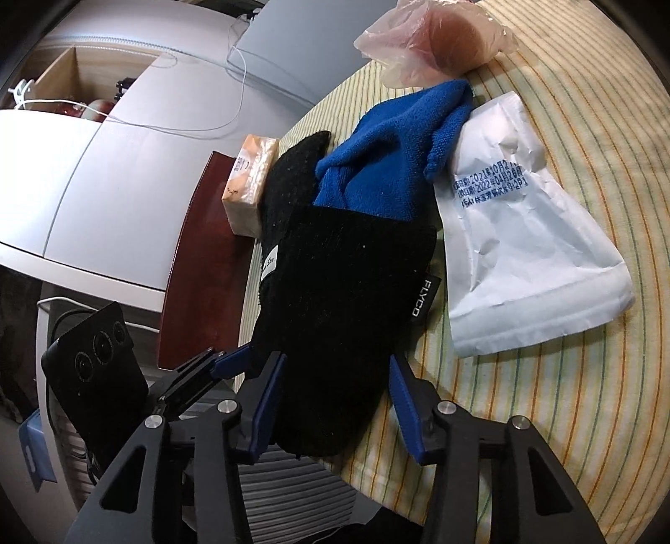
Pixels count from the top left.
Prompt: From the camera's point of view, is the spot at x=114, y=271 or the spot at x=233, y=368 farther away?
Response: The spot at x=114, y=271

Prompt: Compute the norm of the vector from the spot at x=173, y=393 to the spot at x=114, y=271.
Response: ~36.3 centimeters

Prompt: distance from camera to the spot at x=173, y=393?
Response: ~15.4 centimeters

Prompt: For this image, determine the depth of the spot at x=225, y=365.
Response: ~17.5 centimeters

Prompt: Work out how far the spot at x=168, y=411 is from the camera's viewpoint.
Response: ~14.6 centimeters

